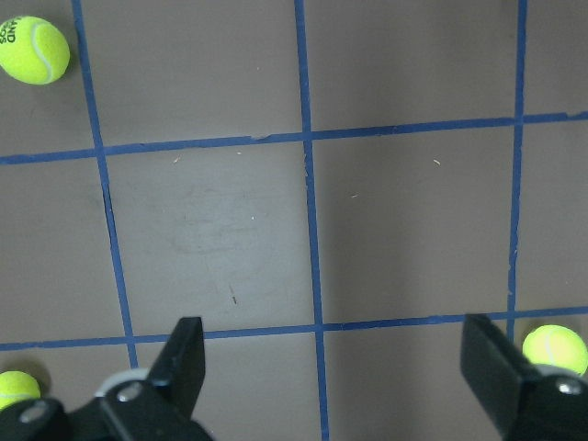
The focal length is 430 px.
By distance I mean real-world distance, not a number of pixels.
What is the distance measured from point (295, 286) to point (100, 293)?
242mm

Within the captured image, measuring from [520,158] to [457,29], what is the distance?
0.161 meters

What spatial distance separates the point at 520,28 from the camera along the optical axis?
18.25 inches

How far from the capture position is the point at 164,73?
0.475 metres

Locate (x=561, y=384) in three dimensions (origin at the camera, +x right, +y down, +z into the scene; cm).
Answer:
(6.0, 3.8, 9.9)

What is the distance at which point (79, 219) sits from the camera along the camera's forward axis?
511 mm

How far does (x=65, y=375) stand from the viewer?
1.822 feet

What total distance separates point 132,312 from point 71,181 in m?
0.175

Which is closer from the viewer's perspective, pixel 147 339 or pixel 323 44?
pixel 323 44

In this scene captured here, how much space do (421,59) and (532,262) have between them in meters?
0.277

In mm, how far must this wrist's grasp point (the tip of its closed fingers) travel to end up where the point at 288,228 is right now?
355

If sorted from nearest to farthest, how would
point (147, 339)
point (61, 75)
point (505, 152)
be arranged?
1. point (61, 75)
2. point (505, 152)
3. point (147, 339)

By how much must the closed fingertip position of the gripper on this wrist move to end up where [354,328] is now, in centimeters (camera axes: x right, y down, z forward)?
(5.5, 9.9, 38.1)

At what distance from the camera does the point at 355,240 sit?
515mm

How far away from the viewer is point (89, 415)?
3.85 inches

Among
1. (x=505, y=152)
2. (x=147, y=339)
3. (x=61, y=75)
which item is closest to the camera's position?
(x=61, y=75)

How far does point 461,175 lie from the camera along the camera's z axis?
0.498 metres

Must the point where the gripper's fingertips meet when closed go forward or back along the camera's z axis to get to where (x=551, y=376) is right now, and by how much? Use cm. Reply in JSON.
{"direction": "back", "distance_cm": 5.3}

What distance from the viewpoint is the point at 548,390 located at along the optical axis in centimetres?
9.8

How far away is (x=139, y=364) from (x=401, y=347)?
33.6 cm

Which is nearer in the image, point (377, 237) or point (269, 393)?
point (377, 237)

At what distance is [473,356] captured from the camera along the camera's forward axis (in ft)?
0.441

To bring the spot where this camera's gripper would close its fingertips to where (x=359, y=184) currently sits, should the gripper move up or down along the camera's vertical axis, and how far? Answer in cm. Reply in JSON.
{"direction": "up", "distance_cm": 7.9}

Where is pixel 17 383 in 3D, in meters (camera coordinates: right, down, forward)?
(-0.346, 0.201, 0.521)

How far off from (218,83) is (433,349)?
0.416 metres

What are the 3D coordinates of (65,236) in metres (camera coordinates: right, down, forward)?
(-0.284, 0.021, 0.516)
